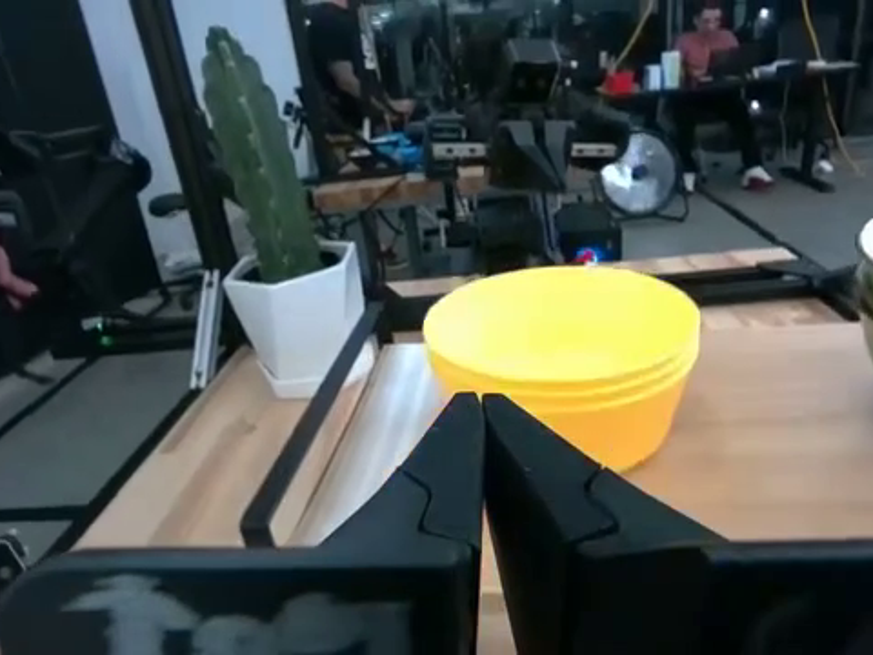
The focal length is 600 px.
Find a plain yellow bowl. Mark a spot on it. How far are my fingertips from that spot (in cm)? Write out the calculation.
Where the fingertips would meet: at (493, 426), depth ≈ 10.9 cm
Plain yellow bowl: at (557, 328), depth ≈ 30.9 cm
Ahead = object depth − fingertip depth = 30.9 − 10.9 = 20.0 cm
Right of the fingertips ≈ 5.3 cm
Down from the fingertips ≈ -1.7 cm
Total distance = √(ahead² + right² + down²) = √(20.0² + 5.3² + (-1.7)²) = 20.8 cm
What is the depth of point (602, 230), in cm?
236.9
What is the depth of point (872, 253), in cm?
25.5
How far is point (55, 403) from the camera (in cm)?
261.9
